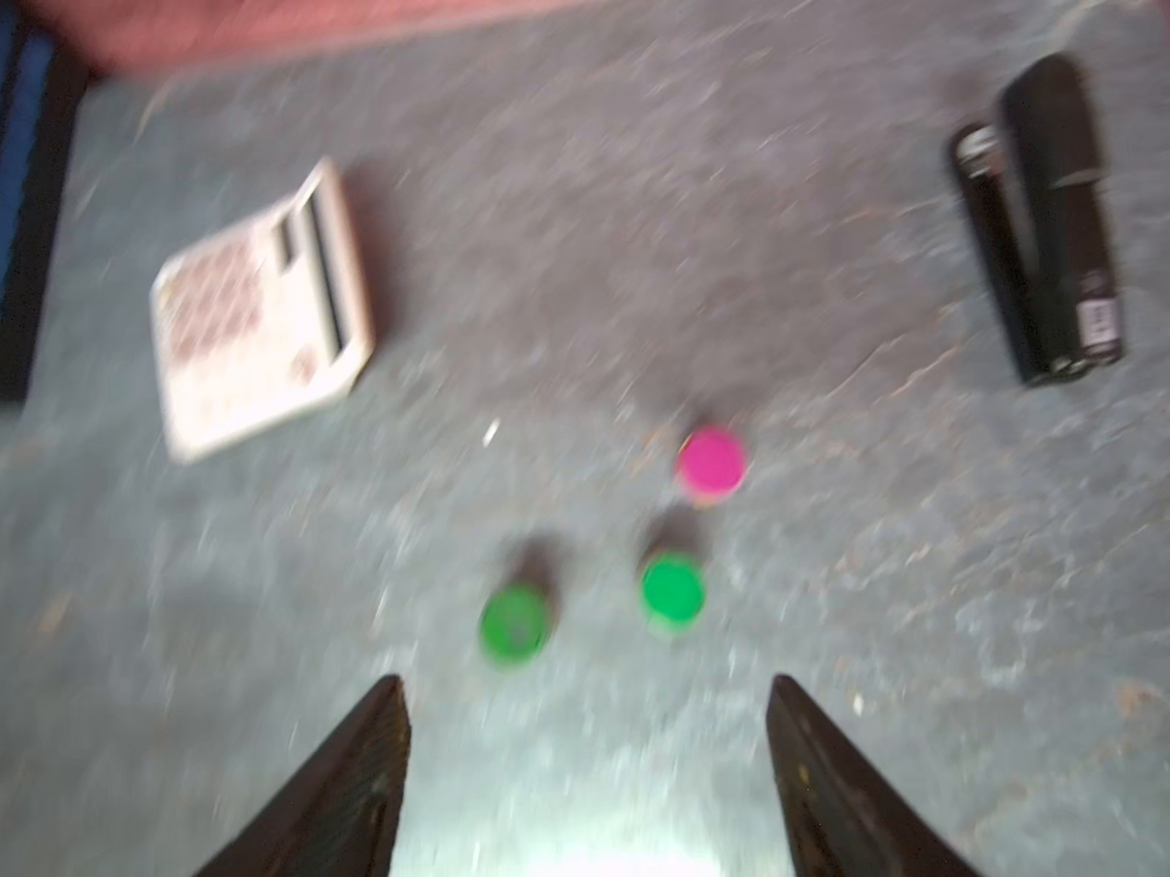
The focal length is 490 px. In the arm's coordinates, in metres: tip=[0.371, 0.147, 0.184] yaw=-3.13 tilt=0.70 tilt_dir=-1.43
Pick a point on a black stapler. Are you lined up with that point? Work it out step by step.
Black stapler: at (1059, 305)
Where the gripper would land if lowered straight down: (624, 609)
Gap right in the picture ≈ 0.218 m
Gap up in the picture ≈ 0.142 m
Picture right, in the arm's axes = (cos(yaw), sin(yaw)) = (cos(-3.13), sin(-3.13)) = (-1.000, -0.012)
Picture up, in the arm's axes = (-sin(yaw), cos(yaw)) = (0.012, -1.000)
Move = gap right × picture right + gap up × picture up = 0.218 × (-1.000, -0.012) + 0.142 × (0.012, -1.000) = (-0.216, -0.145) m
New position = tip + move = (0.371, 0.147) + (-0.216, -0.145) = (0.155, 0.002) m
Distance to move = √((-0.216)² + (-0.145)²) = 0.260 m
Lined up (within 0.02 m)? 0.260 ≥ 0.02, so no
